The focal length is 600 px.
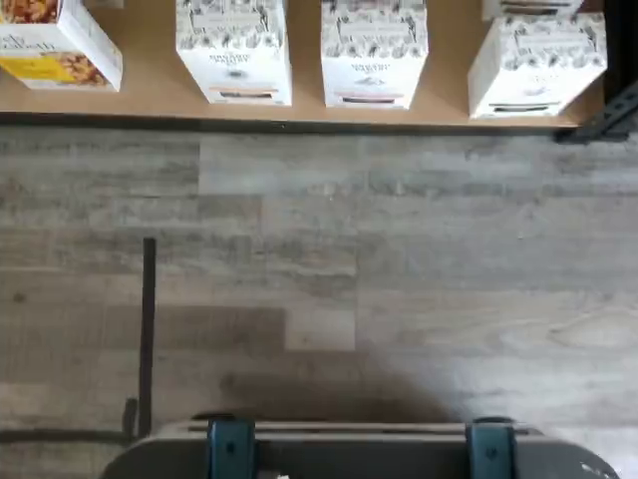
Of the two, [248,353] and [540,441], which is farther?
[248,353]

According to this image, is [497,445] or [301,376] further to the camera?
[301,376]

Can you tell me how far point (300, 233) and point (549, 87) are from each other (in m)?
0.40

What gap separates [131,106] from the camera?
0.88 metres

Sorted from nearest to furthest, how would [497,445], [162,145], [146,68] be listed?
[497,445] < [146,68] < [162,145]

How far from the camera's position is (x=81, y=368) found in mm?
921

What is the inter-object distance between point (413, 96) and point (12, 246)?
0.66 metres

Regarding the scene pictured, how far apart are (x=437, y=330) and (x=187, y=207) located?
42.7cm

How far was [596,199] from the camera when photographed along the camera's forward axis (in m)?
0.92

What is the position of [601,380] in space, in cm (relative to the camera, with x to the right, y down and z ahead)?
(40.5, 19.2, 89.4)

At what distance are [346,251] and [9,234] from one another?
525 millimetres

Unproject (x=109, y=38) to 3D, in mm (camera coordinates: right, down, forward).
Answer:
(-299, -290, 829)

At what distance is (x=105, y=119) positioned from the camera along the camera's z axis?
2.977 ft

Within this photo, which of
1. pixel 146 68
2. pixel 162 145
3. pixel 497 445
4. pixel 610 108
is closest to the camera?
pixel 497 445

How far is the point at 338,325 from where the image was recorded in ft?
2.98

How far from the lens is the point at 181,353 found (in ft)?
3.01

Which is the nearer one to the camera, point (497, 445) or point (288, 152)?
point (497, 445)

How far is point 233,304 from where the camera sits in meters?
0.92

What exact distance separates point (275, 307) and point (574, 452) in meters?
0.48

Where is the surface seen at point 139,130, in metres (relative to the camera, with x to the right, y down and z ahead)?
(-0.296, -0.188, 0.947)

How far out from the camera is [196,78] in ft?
2.57

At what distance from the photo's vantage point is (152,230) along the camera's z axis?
3.067 ft

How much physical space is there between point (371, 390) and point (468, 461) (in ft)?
1.16
